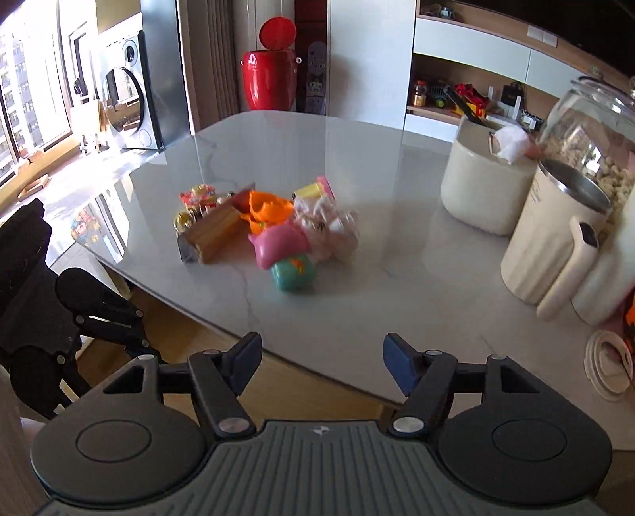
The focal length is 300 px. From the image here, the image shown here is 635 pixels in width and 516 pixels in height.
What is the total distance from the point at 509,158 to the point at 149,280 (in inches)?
15.90

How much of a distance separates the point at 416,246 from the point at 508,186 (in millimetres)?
126

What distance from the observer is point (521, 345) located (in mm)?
223

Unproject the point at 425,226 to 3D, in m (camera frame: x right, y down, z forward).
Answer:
(0.122, -0.052, 0.341)

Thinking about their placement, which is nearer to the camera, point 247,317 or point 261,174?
point 247,317

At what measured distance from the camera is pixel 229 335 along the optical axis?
23.5 centimetres

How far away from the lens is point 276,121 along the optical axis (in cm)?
61.8

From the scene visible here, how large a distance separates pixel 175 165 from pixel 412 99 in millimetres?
1281

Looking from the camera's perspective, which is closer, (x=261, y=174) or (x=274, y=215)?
(x=274, y=215)

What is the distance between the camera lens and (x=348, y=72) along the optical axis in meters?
1.264

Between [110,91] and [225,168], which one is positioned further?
[110,91]

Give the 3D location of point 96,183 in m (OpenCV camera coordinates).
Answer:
(-1.340, -0.511, 1.326)

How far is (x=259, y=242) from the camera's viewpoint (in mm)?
254

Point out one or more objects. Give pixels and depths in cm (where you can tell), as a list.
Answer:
- marble worktop (397, 286): 27.3 cm
- cream tub (482, 190): 29.2 cm
- crumpled clear bag (329, 226)
- orange shell (268, 208): 27.6 cm
- snack packet (212, 234): 28.7 cm
- cream jug (551, 246): 19.7 cm

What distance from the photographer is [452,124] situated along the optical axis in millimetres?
1210

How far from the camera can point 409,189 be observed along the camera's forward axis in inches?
15.83

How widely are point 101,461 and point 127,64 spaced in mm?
2014

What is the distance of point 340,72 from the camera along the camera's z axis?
1279 mm
